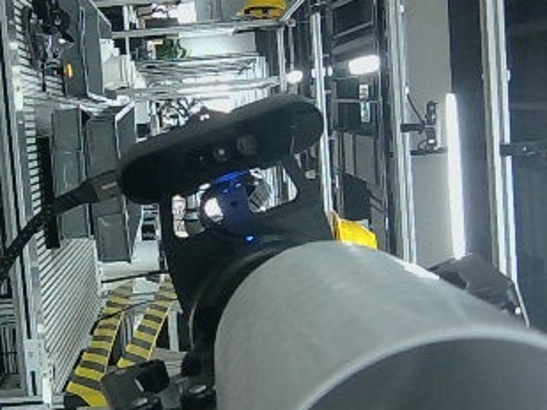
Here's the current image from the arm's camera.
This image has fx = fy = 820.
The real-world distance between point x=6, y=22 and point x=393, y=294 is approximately 74 inches.
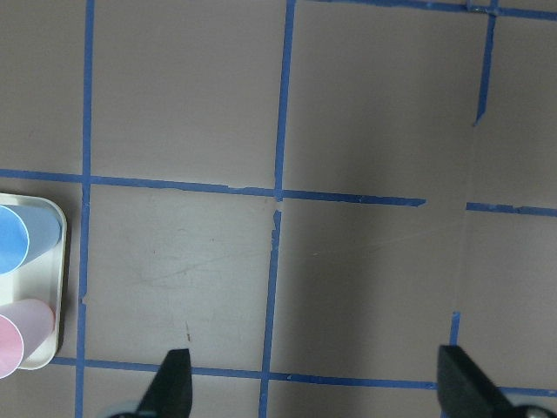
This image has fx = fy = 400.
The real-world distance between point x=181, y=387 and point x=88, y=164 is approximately 17 inches.
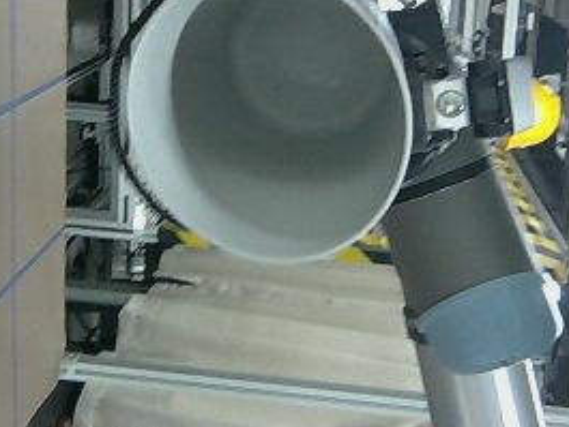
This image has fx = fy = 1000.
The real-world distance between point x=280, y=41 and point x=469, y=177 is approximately 5 inches.
